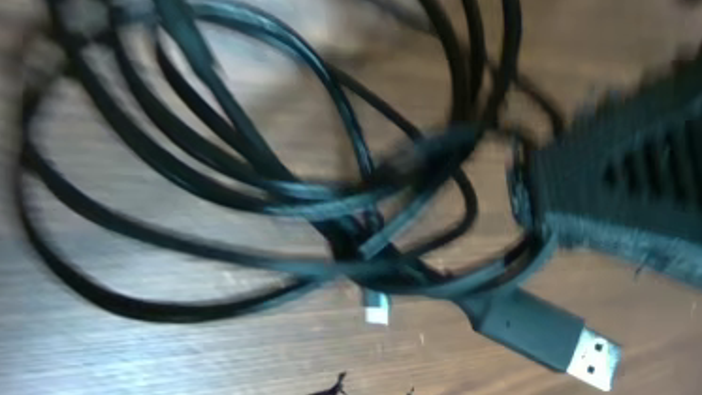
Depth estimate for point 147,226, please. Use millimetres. 213 mm
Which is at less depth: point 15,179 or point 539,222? point 539,222
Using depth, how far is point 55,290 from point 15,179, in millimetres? 40 mm
